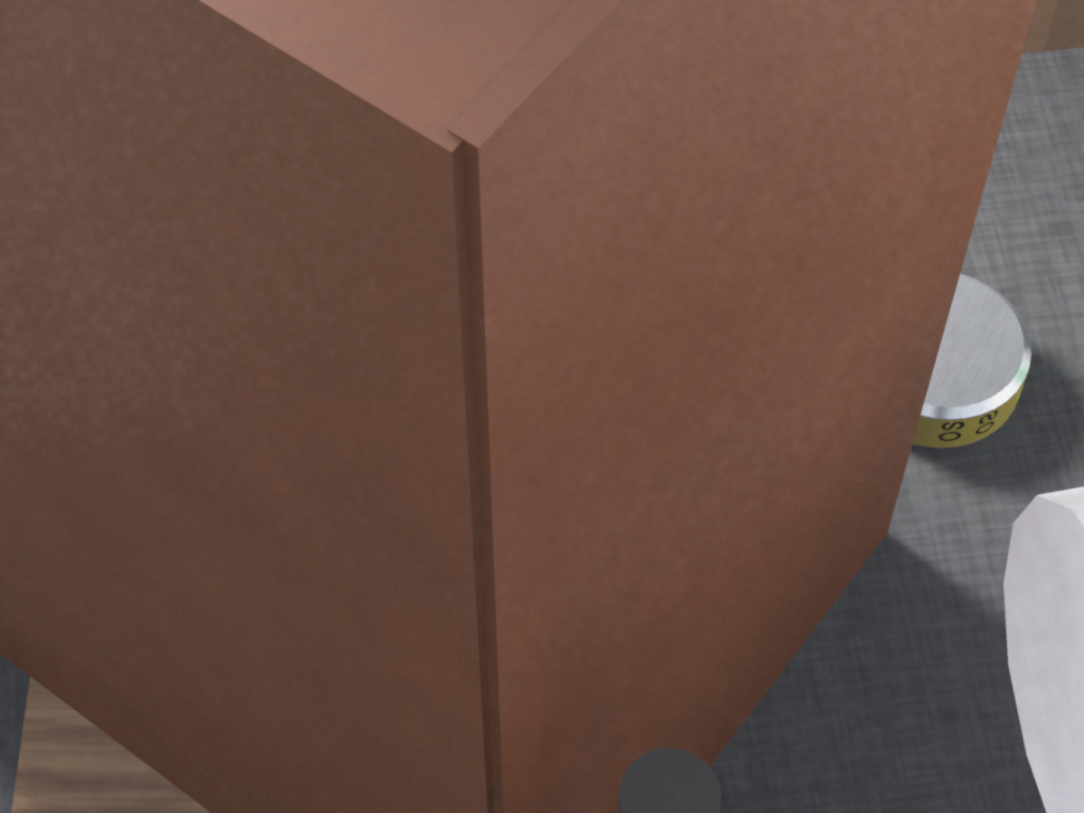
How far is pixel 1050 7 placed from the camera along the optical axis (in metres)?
1.53

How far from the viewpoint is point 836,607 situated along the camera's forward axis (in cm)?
101.5

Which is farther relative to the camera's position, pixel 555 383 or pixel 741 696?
pixel 741 696

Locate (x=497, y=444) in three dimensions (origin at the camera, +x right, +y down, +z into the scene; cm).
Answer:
(-1.0, 0.9, 51.6)

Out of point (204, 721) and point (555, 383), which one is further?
point (204, 721)

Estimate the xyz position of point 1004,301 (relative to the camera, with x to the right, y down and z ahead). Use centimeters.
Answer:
(22.2, -5.1, 106.2)

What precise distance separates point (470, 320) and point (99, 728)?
1.856ft

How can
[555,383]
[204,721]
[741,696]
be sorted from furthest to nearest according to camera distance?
[741,696], [204,721], [555,383]

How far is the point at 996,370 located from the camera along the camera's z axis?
1.04 metres

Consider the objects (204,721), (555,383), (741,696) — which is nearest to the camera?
(555,383)

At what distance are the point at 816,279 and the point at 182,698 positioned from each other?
0.32 m

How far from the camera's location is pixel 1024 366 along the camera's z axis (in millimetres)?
1045

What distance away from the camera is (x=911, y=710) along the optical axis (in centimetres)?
98.8

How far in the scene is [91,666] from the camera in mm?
906

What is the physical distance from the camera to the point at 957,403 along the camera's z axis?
1.03m

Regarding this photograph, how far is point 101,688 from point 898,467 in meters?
0.35

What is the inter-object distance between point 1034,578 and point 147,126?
240mm

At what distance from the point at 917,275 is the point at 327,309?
0.34 metres

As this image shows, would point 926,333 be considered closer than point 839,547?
Yes

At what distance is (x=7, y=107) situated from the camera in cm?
53.9

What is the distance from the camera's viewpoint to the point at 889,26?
60.1cm

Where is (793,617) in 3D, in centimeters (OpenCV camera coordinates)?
(10.8, 9.1, 95.0)

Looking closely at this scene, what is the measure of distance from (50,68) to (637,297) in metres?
0.15
